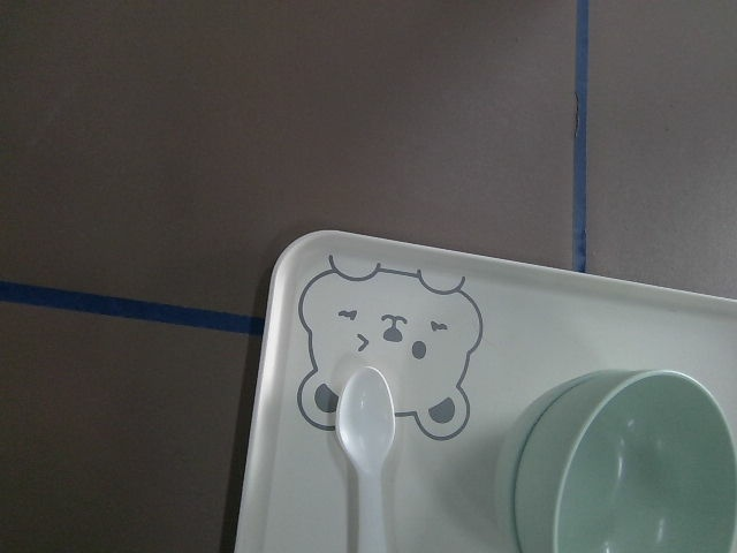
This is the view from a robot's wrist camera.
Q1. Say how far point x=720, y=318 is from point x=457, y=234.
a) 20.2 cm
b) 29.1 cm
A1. a

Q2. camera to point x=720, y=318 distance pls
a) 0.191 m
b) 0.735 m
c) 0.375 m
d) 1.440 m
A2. c

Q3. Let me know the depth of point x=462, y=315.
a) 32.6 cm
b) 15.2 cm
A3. a

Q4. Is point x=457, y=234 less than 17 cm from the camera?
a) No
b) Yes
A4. a

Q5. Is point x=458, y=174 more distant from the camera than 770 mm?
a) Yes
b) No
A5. b

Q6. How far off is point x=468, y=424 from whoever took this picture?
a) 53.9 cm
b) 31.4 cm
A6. b

